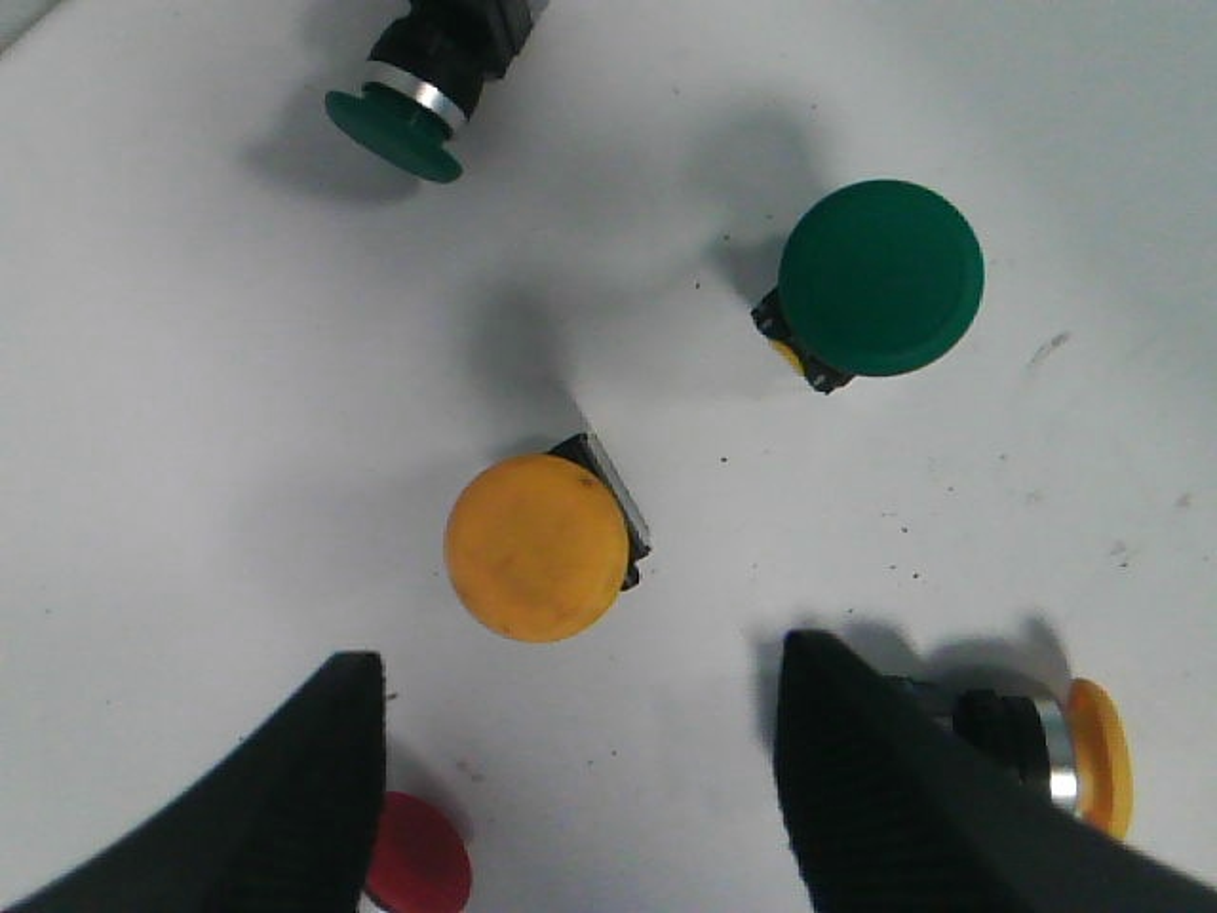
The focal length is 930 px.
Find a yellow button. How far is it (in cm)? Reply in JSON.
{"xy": [539, 541], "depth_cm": 18.9}
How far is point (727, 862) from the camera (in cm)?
27.0
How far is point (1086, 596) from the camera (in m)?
0.25
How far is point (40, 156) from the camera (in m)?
0.29
